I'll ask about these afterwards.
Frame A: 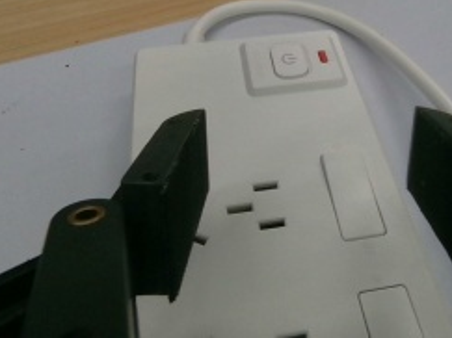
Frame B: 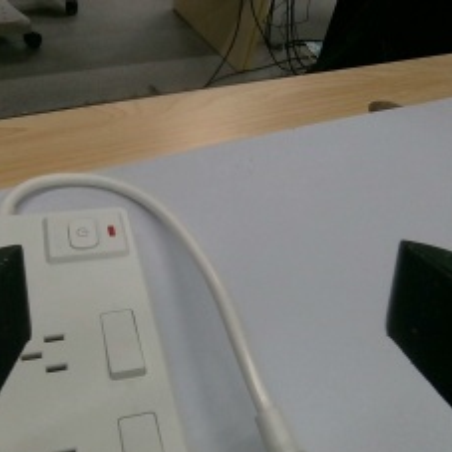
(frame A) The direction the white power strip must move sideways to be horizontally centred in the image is left.
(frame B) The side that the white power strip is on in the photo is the left.
